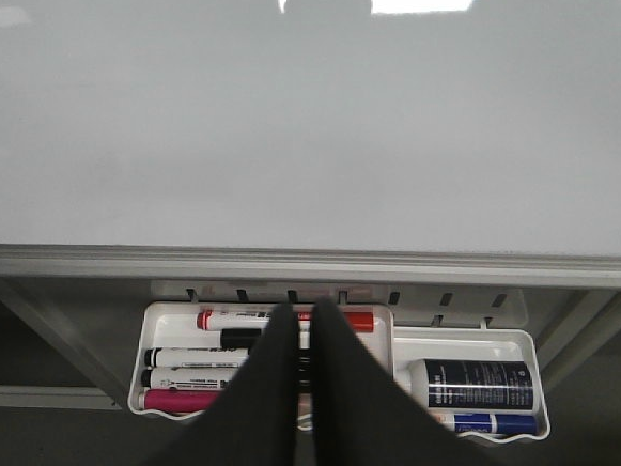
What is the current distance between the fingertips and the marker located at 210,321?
32.8 cm
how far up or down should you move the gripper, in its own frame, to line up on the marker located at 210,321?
down 17.4 cm
